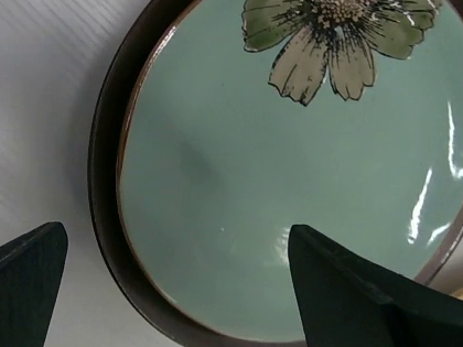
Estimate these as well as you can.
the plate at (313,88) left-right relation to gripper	right
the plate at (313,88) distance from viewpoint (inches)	8.4
